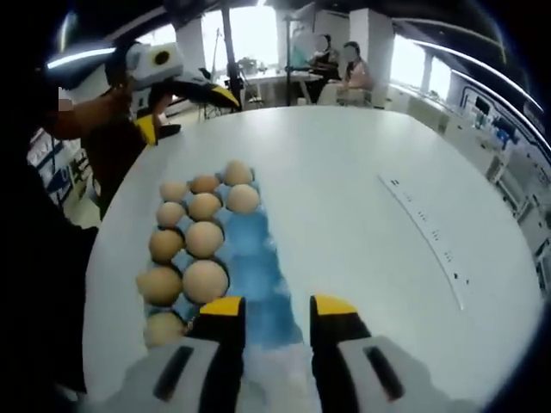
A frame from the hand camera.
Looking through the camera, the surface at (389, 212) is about 9.2 in away.
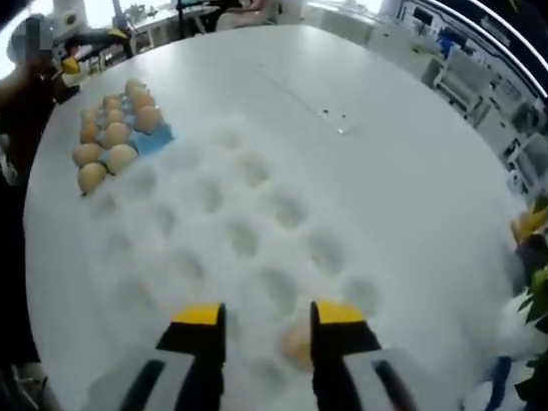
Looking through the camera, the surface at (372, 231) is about 8.2 in away.
